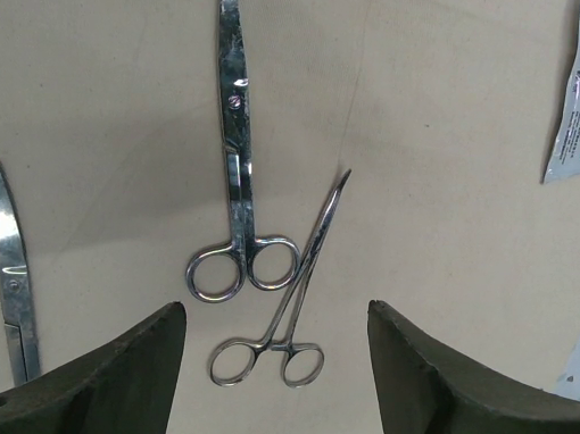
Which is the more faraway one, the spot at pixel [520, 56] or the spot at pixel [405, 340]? the spot at pixel [520, 56]
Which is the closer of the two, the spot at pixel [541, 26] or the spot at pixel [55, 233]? the spot at pixel [55, 233]
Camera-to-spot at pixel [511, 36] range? 19.8 cm
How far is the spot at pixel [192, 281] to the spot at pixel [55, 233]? 5.7 cm
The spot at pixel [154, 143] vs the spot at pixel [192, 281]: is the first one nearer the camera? yes
